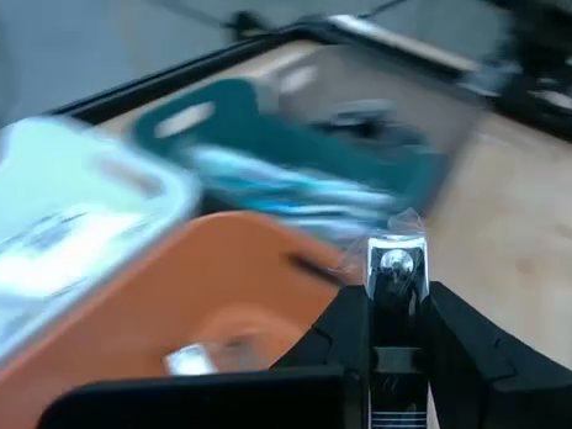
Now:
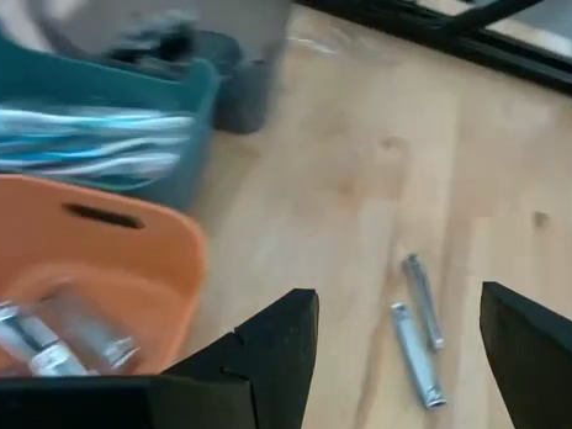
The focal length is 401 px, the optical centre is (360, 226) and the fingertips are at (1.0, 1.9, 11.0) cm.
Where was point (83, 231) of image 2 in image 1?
[286, 280]
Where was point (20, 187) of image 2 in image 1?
[253, 228]
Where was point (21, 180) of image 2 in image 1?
[257, 221]
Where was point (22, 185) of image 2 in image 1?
[256, 226]
